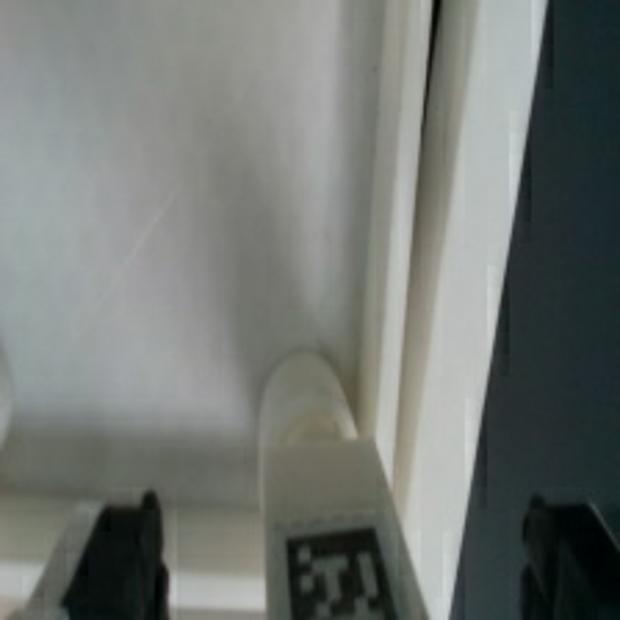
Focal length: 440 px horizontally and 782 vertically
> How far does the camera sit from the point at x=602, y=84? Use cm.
Roughly 16.3 centimeters from the viewpoint.
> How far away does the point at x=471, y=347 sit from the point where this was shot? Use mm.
Its depth is about 138 millimeters.
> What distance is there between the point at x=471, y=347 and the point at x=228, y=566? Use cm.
About 8.6 centimeters.
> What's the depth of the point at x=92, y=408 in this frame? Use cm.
15.1 centimeters.
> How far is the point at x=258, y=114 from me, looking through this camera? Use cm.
I'd estimate 14.8 centimeters.
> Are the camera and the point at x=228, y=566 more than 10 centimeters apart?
yes
